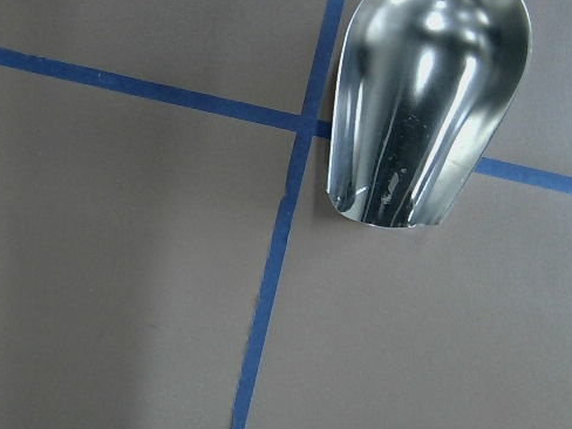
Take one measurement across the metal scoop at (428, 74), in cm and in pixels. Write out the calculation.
Actual span ≈ 9.6 cm
Opposite edges: (345, 36), (506, 109)
Apparent span = √((506 - 345)² + (109 - 36)²) = 177 px
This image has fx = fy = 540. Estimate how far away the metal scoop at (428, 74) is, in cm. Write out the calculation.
Distance from the camera = focal length × actual span / apparent span = 540 × 9.6 / 177 = 29.3 cm
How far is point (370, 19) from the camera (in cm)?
29.3
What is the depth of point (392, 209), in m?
0.313
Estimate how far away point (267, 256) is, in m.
0.328
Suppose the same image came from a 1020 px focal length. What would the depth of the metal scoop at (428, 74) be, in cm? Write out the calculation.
Distance from the camera = focal length × actual span / apparent span = 1020 × 9.6 / 177 = 55.3 cm
